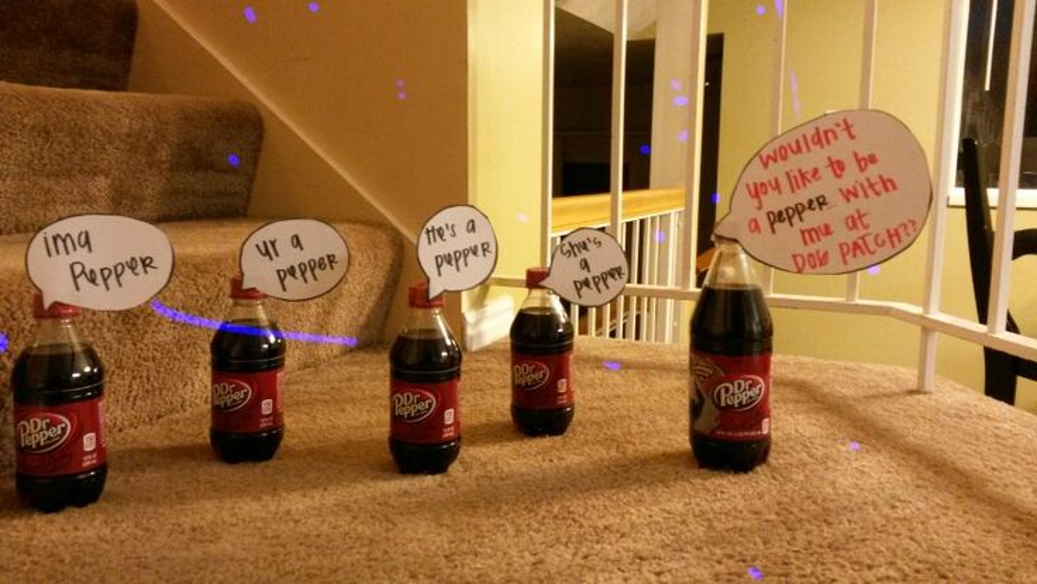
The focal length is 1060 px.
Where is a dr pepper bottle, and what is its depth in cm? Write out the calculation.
Location: (731, 364)
Opposite edges: (729, 240), (731, 469)
Apparent size = √((731 − 729)² + (469 − 240)²) = 229 px
Real size ≈ 21.3 cm
Depth = focal length × real size ÷ apparent size = 1060 × 21.3 ÷ 229 = 98.6 cm
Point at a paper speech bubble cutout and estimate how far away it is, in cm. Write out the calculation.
Location: (833, 195)
Opposite edges: (715, 232), (926, 164)
Apparent size = √((926 − 715)² + (232 − 164)²) = 222 px
Real size ≈ 21.9 cm
Depth = focal length × real size ÷ apparent size = 1060 × 21.9 ÷ 222 = 104.6 cm
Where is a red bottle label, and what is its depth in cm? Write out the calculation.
Location: (59, 438)
Opposite edges: (14, 445), (103, 430)
Apparent size = √((103 − 14)² + (445 − 430)²) = 90 px
Real size ≈ 7.4 cm
Depth = focal length × real size ÷ apparent size = 1060 × 7.4 ÷ 90 = 87.2 cm
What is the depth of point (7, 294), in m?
0.95
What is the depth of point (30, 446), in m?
0.87
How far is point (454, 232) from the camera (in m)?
1.06
